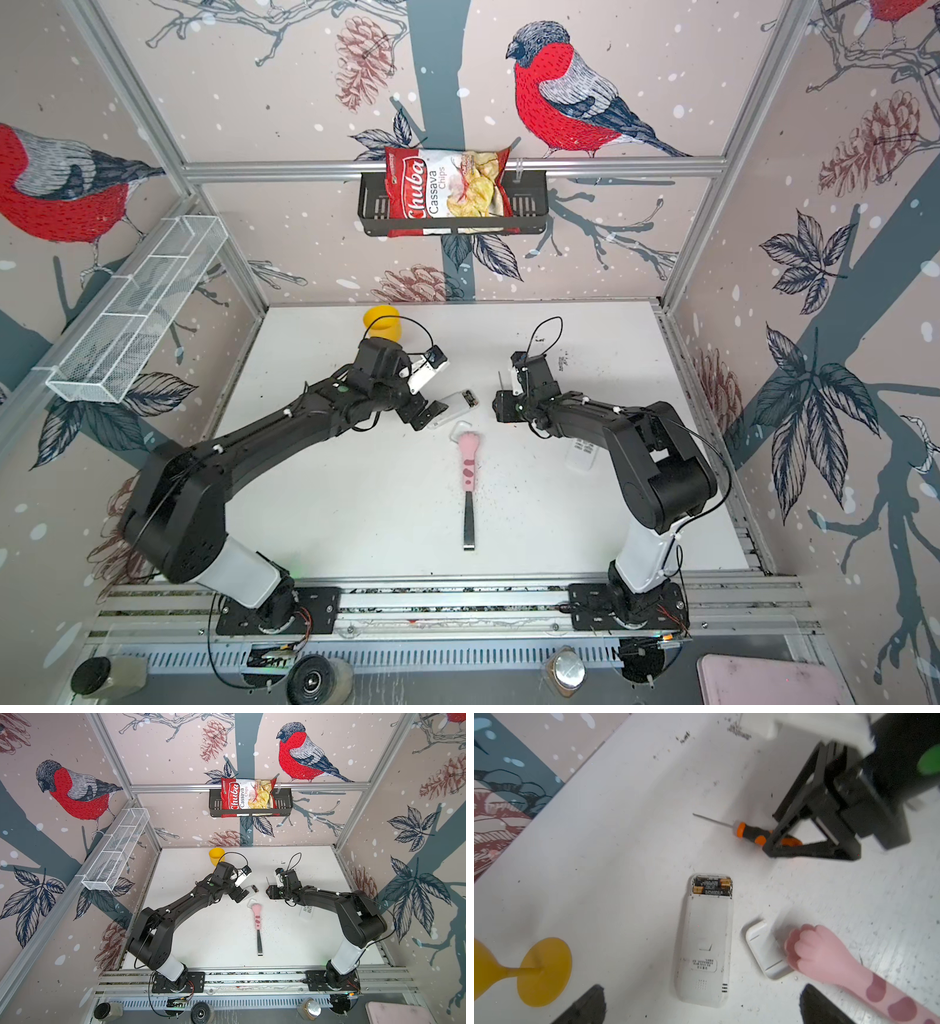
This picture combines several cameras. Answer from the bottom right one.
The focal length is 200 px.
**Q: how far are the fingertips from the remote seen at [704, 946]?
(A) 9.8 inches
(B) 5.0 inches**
B

